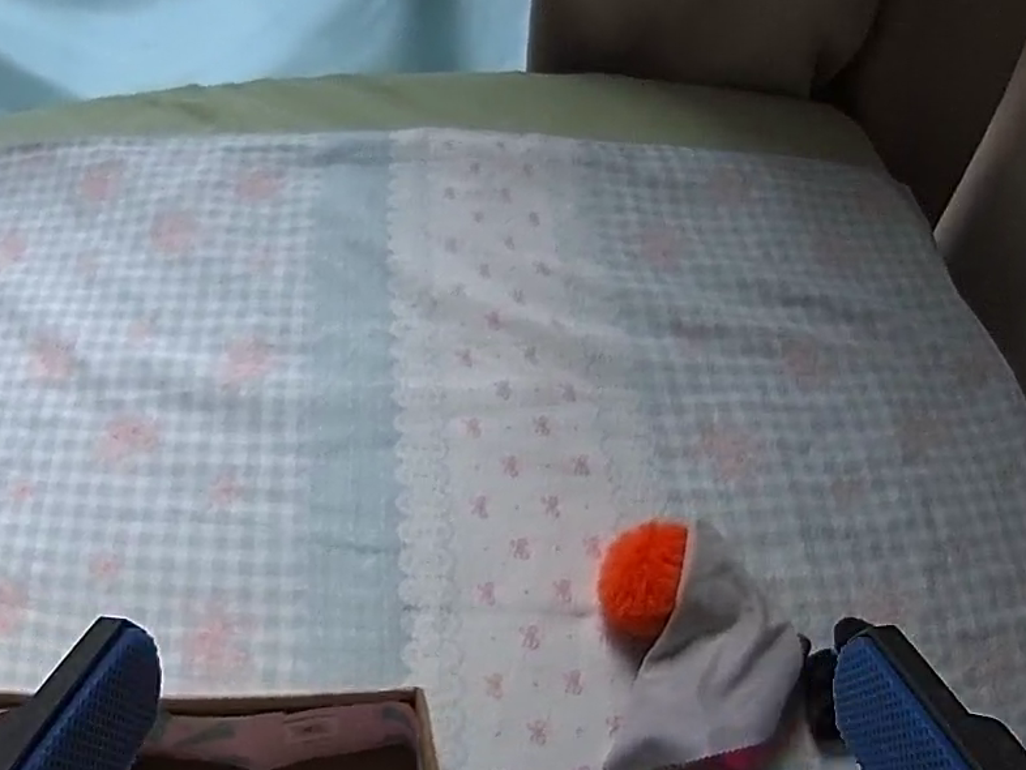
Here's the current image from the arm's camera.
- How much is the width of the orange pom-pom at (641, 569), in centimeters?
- Something like 4.9 centimeters.
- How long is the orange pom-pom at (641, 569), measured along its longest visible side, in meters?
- Approximately 0.071 meters.
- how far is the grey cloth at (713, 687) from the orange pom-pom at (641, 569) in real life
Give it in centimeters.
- That's roughly 8.3 centimeters.
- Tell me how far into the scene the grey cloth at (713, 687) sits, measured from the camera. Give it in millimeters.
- The depth is 434 millimeters.
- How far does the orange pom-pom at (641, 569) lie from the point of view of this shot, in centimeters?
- Close to 46.4 centimeters.
